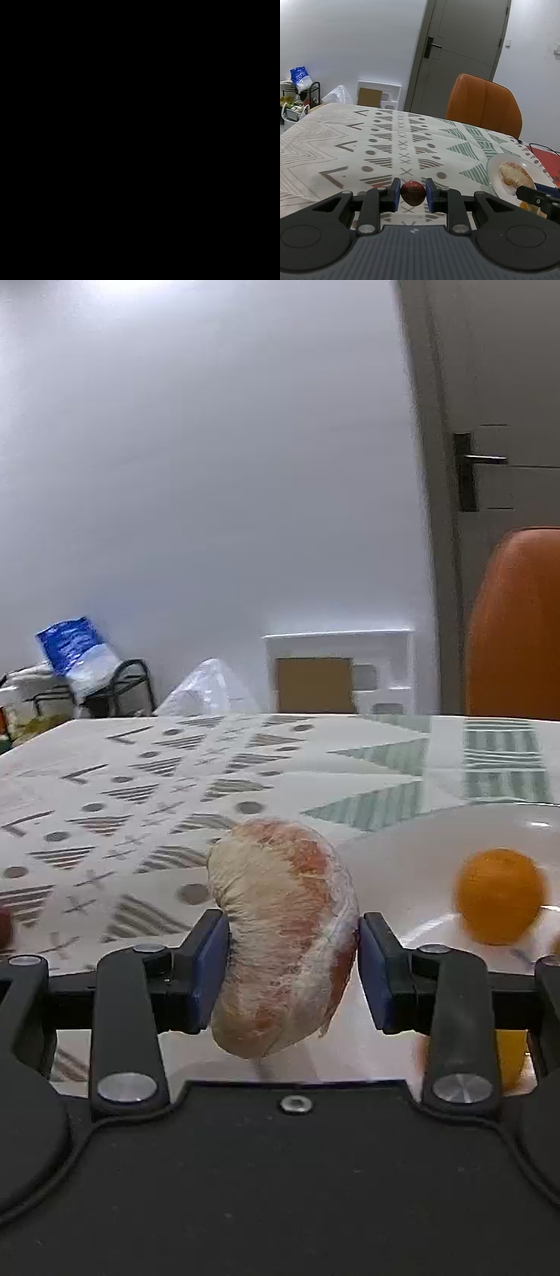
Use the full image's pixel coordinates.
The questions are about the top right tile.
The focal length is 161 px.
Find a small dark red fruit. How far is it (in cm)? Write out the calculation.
Location: (413, 193)
Opposite edges: (404, 201), (421, 184)
Size in the image = sqrt((421 - 404)**2 + (201 - 184)**2) = 24 px
Real size ~ 2.0 cm
Depth = focal length * real size / size in the image = 161 * 2.0 / 24 = 13.4 cm
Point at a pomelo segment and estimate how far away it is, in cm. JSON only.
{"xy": [515, 174], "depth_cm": 18.7}
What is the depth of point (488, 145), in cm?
41.1
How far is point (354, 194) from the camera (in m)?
0.21
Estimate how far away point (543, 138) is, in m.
0.84
